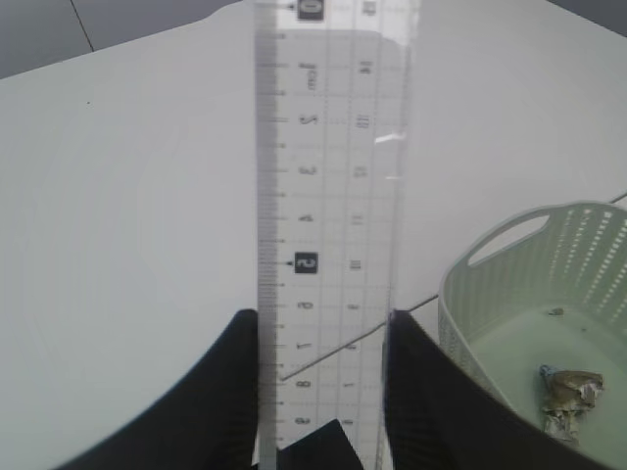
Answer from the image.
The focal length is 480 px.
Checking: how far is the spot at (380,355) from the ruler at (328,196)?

About 42 mm.

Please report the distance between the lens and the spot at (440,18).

About 708 mm.

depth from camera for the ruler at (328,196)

About 107 mm.

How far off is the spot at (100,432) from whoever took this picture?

About 336 mm.

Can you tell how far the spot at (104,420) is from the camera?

About 341 mm.

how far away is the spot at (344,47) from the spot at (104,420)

About 336 mm.

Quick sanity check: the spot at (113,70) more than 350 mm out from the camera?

Yes.

